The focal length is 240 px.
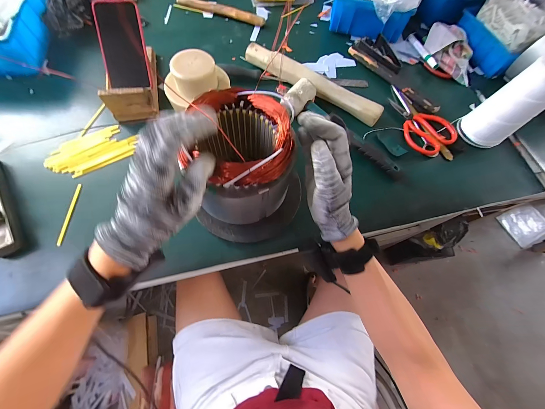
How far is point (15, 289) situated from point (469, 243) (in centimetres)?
156.1

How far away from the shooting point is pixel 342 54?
23.38 inches

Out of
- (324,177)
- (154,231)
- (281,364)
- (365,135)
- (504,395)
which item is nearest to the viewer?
(154,231)

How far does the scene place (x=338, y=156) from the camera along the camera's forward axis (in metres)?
0.279

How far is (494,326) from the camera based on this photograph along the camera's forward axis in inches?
41.07

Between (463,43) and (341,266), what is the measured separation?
615 millimetres

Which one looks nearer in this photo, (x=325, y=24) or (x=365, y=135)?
(x=365, y=135)

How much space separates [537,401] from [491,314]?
1.465 feet

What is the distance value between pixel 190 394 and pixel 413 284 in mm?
1029

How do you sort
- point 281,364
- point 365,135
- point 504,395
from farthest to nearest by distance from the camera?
point 504,395, point 365,135, point 281,364

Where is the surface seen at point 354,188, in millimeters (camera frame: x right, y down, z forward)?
(171, -34, 494)

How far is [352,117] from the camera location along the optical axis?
0.521 metres

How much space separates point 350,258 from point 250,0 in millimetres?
745

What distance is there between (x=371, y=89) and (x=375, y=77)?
38 millimetres

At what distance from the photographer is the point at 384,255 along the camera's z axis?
1.125 m

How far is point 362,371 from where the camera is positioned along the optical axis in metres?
0.464

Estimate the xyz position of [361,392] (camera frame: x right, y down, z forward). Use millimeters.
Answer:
(168, 354, 445)

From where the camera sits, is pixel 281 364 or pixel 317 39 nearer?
pixel 281 364

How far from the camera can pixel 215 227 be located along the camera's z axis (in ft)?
1.316

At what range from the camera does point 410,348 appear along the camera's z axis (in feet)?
0.952

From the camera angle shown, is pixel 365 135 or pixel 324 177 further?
pixel 365 135

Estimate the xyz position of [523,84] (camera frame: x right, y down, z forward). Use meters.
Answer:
(0.426, -0.203, 0.400)

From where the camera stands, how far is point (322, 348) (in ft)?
1.539
